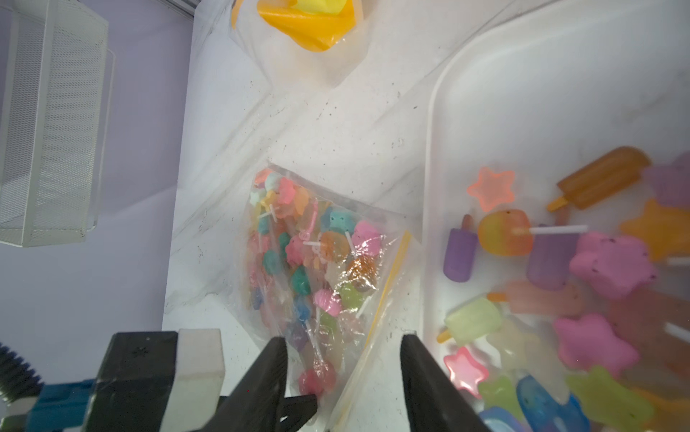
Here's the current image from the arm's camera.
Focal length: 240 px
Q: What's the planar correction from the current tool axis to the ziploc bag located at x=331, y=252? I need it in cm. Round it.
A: 1 cm left; 3 cm down
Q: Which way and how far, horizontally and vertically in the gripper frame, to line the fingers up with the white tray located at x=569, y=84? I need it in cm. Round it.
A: 11 cm right; 9 cm up
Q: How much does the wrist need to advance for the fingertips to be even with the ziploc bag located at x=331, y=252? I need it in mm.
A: 98 mm
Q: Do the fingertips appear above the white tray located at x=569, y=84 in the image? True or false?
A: False
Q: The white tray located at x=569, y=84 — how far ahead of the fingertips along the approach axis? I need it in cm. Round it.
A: 6 cm
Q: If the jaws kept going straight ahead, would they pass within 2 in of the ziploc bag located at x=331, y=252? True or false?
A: True
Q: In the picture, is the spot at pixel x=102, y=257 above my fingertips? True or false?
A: True
